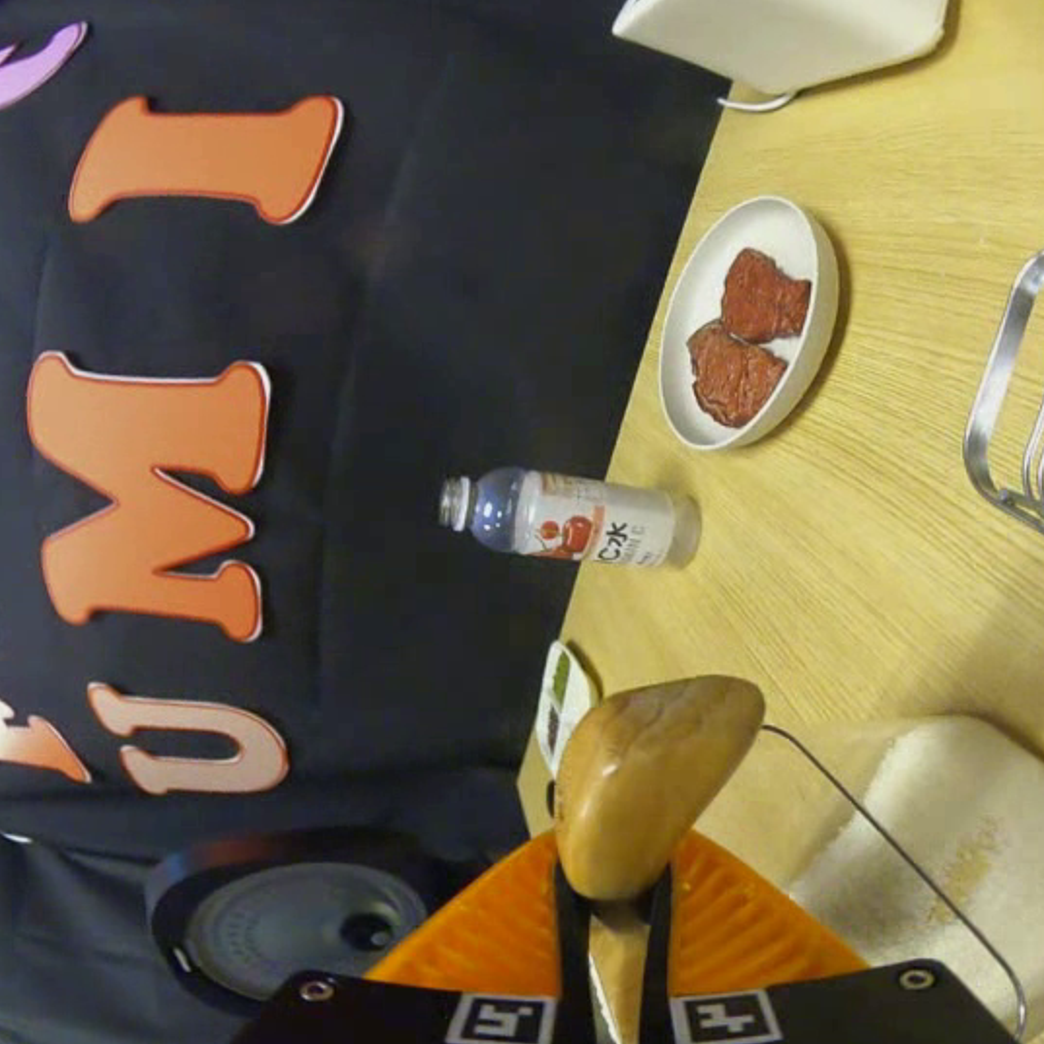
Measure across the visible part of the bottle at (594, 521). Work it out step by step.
Physical size ≈ 18.8 cm
Opposite edges: (439, 499), (697, 536)
Size in pixels = √((697 - 439)² + (536 - 499)²) = 261 px
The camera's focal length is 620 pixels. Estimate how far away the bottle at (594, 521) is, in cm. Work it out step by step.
Depth = focal length · physical size / size in pixels = 620 · 18.8 / 261 = 44.7 cm
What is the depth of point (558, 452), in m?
0.673
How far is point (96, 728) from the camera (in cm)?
64.8
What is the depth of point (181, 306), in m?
0.466
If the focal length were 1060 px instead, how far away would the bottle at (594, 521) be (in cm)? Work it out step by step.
Depth = focal length · physical size / size in pixels = 1060 · 18.8 / 261 = 76.4 cm
